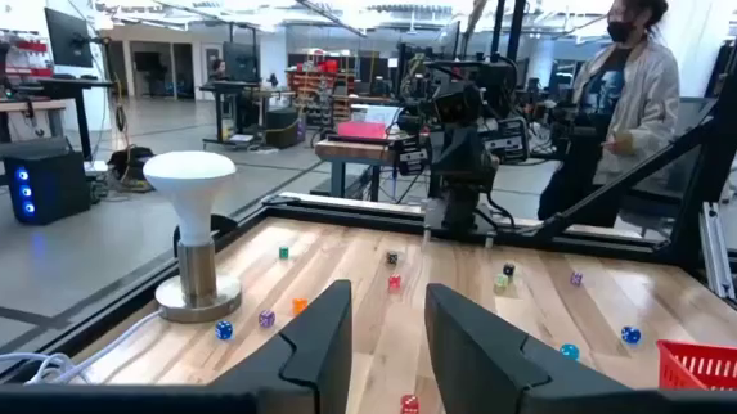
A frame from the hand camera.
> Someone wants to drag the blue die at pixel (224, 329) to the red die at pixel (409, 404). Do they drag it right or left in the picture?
right
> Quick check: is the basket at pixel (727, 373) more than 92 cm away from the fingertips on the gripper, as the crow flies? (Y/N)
N
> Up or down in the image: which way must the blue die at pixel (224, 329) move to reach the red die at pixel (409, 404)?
down
